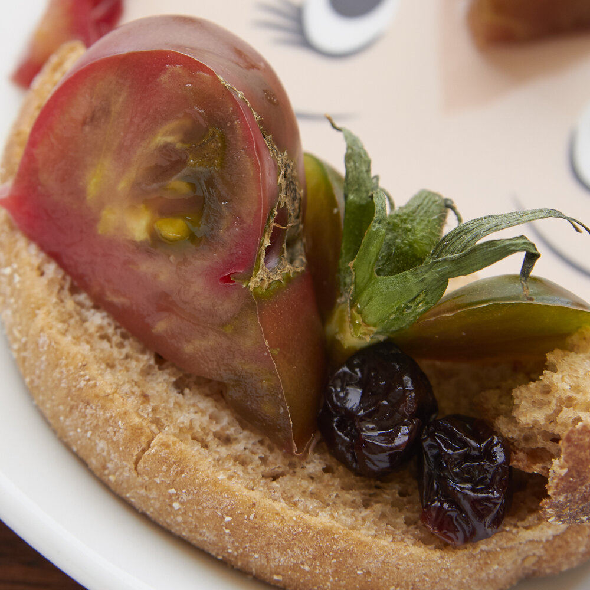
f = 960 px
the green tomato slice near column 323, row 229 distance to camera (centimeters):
10.7
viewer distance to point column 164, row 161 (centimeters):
9.6
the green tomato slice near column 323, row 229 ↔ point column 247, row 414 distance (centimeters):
2.2
